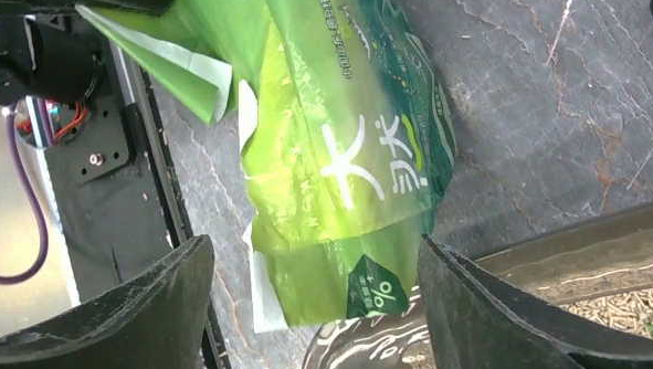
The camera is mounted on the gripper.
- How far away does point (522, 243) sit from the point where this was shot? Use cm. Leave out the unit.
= 29.0
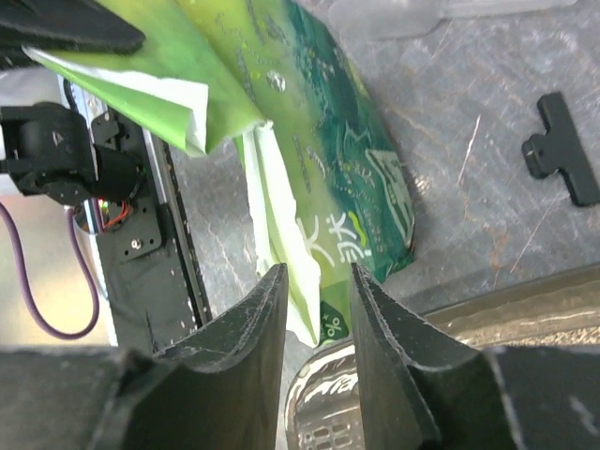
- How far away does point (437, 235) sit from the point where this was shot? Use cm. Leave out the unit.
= 36.7
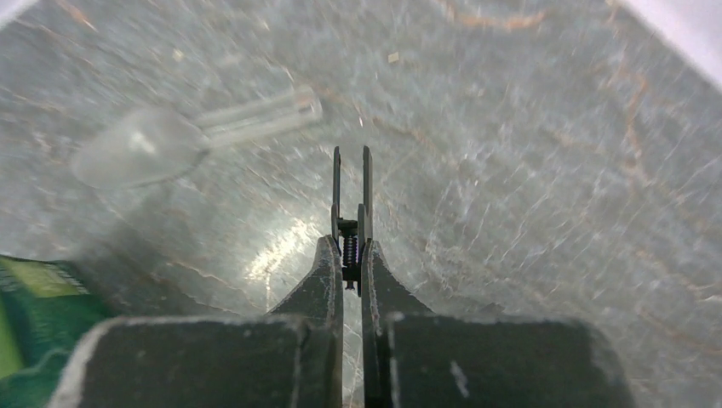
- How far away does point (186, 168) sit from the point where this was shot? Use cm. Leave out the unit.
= 32.3
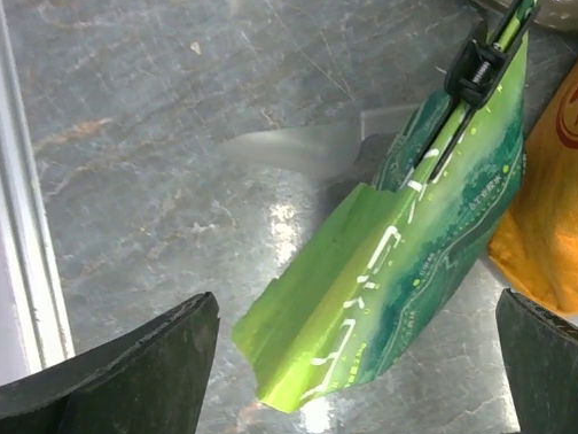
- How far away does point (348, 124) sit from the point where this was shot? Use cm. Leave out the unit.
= 42.2
